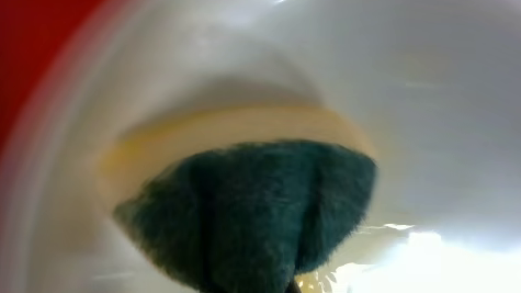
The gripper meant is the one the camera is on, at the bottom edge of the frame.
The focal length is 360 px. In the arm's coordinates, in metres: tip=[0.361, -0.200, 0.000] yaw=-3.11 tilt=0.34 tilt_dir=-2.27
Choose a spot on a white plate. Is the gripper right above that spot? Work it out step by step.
White plate: pixel (459, 55)
Where the gripper would land: (256, 275)
Offset right in the picture ≈ 0.056 m
Offset up in the picture ≈ 0.062 m
Picture right, in the arm's axes = (cos(yaw), sin(yaw)) = (cos(-3.11), sin(-3.11)) = (-1.000, -0.032)
Picture up, in the arm's axes = (-sin(yaw), cos(yaw)) = (0.032, -1.000)
Move = offset right × picture right + offset up × picture up = 0.056 × (-1.000, -0.032) + 0.062 × (0.032, -1.000) = (-0.054, -0.064) m
New position = tip + move = (0.361, -0.200) + (-0.054, -0.064) = (0.307, -0.264) m
Length of the move = √((-0.054)² + (-0.064)²) = 0.084 m
Lined up (within 0.02 m)? 0.084 ≥ 0.02, so no
